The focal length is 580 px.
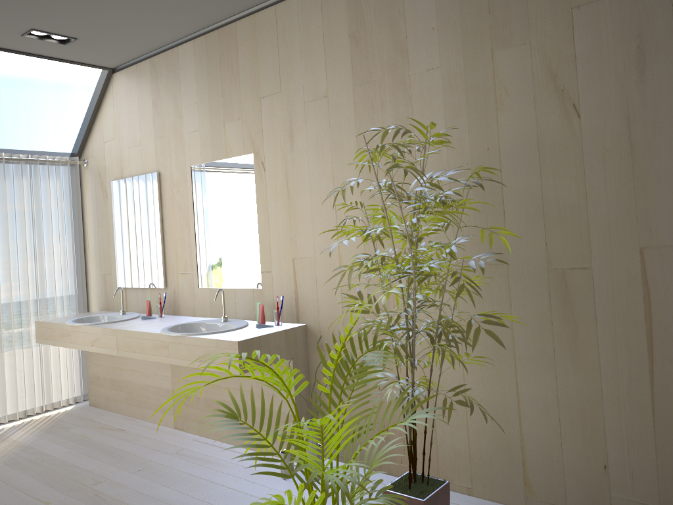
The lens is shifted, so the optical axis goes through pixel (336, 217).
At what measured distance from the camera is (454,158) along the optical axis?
2.81 m

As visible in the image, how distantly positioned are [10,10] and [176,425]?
2882mm

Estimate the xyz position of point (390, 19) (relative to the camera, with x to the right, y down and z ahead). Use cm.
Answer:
(28, -103, 302)

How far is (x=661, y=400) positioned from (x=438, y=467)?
44.5 inches

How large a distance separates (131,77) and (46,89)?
437 inches

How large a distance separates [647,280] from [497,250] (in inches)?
24.8

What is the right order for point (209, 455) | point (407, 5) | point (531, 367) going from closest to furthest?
point (531, 367), point (407, 5), point (209, 455)

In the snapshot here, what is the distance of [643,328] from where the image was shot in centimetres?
231

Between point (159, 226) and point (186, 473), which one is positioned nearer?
point (186, 473)

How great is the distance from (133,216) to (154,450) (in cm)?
177

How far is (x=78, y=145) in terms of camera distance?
5046 mm

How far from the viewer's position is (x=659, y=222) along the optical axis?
2.26m

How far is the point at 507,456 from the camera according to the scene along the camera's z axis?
105 inches

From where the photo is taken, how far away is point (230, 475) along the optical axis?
324 centimetres

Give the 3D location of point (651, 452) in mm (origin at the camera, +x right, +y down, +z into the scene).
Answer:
(1244, 925, 2297)

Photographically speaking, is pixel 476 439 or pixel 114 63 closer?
pixel 476 439

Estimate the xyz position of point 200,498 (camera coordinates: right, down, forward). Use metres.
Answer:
(-0.69, 1.43, 2.97)

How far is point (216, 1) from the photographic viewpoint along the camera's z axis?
11.6 feet

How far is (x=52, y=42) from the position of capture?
4.01m

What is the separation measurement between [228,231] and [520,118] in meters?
2.08

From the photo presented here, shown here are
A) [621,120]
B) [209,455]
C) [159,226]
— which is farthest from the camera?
[159,226]

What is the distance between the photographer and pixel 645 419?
2.31m

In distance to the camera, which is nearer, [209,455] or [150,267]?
[209,455]
